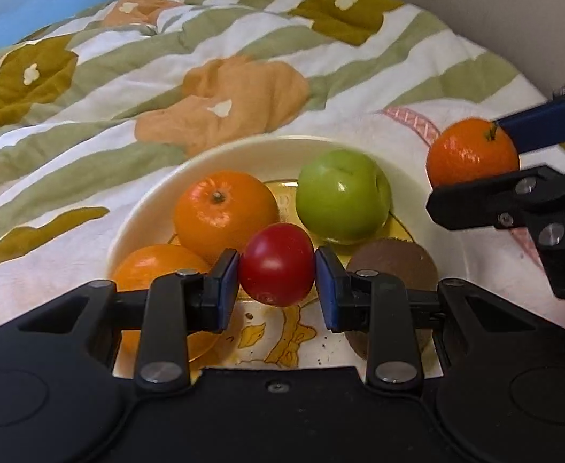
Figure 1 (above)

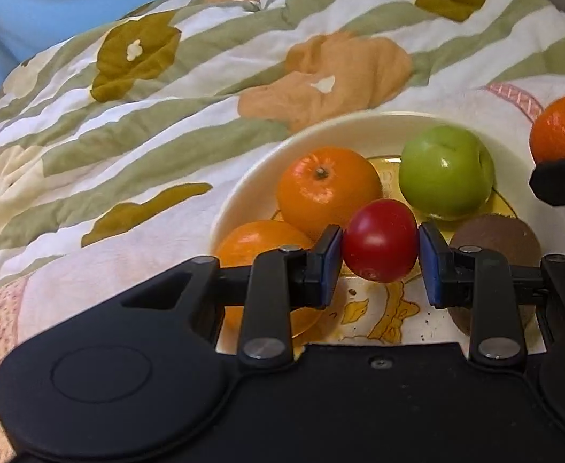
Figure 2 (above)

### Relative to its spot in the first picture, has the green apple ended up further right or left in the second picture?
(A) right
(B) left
A

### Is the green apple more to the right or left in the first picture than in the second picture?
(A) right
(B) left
B

